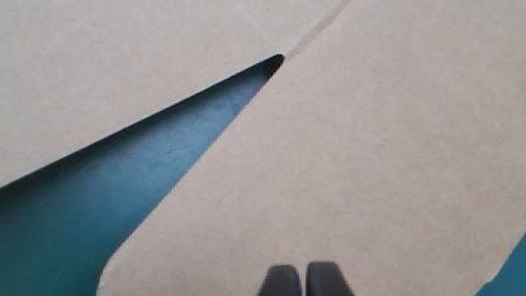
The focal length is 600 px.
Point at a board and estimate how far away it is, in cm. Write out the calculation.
Pixel: (399, 133)
Edge pixels: (314, 43), (522, 233)
Size in pixels = sqrt((522 - 314)^2 + (233 - 43)^2) = 282 px
Actual size ≈ 9.9 cm
Distance = focal length * actual size / size in pixels = 600 * 9.9 / 282 = 21.1 cm
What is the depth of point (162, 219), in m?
0.186
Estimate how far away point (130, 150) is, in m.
0.187
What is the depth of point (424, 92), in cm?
21.0
